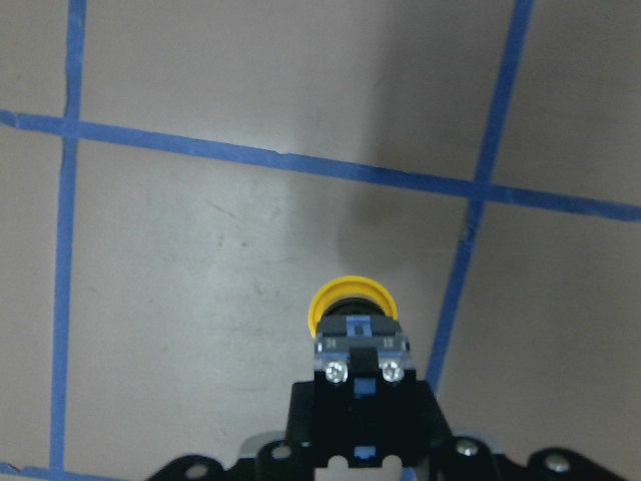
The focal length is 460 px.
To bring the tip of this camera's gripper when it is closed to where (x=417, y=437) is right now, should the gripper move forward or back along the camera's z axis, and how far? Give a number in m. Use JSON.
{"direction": "back", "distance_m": 0.025}

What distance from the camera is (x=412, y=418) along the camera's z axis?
0.141 metres

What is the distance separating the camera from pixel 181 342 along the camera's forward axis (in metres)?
0.300

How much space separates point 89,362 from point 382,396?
0.237 m

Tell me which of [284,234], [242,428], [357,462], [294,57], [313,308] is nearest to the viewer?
[357,462]

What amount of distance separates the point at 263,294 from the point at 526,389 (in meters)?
0.183

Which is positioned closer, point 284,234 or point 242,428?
point 284,234

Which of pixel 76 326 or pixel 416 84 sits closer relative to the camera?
pixel 416 84

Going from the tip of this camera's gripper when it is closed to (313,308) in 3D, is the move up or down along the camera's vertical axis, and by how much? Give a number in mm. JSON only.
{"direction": "up", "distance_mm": 27}

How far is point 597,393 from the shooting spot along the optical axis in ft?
1.002

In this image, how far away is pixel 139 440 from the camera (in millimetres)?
316

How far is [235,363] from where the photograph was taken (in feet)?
0.993

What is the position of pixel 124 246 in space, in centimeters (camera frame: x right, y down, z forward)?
(-12.2, 0.2, 28.5)

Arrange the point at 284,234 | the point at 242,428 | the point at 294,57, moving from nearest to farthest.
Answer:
the point at 294,57
the point at 284,234
the point at 242,428

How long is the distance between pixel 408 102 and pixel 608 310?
18.1cm

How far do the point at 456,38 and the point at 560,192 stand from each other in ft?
0.356

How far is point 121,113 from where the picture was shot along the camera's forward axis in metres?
0.267

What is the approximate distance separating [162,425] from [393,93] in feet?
0.853

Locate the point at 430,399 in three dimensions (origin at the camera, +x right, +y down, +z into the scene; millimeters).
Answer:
(33, 48, 142)

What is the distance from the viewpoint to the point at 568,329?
0.295m

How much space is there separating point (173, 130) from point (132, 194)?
46 millimetres

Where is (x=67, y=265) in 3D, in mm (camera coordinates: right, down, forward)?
(-159, 14, 288)

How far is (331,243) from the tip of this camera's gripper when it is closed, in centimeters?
13.6

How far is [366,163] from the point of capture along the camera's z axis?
272mm

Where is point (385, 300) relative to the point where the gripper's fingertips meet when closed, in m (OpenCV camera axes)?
(0.015, -0.032, 0.047)

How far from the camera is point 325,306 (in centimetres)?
20.9
